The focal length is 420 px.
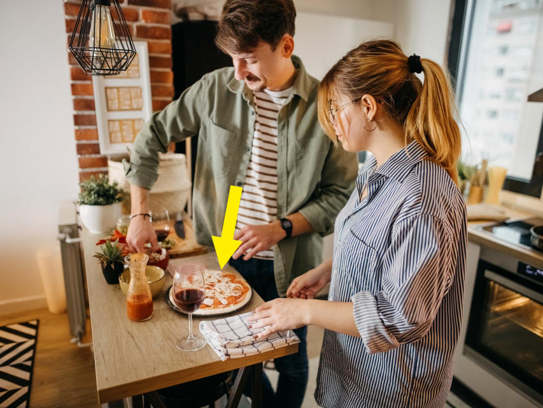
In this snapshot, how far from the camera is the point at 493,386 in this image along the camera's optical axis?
196cm

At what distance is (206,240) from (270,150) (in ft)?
1.48

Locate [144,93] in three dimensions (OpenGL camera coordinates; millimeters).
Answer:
(-685, 597, -2259)

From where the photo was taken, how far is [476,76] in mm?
2648

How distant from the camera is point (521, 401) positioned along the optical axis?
1.83 m

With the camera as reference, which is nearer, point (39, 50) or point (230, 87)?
point (230, 87)

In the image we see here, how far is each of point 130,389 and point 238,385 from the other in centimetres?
35

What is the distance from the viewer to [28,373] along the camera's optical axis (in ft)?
7.12

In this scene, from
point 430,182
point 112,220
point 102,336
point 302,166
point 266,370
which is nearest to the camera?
point 430,182

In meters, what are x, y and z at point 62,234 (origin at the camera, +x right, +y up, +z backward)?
(-1.03, -0.15, -2.07)

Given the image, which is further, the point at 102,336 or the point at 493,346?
the point at 493,346

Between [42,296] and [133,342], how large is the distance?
2080 mm

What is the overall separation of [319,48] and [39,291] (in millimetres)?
2451

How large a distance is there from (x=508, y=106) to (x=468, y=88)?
0.33 m

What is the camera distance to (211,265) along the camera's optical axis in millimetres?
1527

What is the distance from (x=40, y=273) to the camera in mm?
2723

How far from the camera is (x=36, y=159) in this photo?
2536 millimetres

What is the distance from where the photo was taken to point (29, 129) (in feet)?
8.15

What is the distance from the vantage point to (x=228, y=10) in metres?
1.26

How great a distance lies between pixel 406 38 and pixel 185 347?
8.64 ft

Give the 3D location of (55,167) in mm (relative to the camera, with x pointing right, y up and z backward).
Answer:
(-1335, 222, -2585)

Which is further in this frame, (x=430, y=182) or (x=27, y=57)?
(x=27, y=57)

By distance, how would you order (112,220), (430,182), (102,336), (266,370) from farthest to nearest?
(266,370) → (112,220) → (102,336) → (430,182)
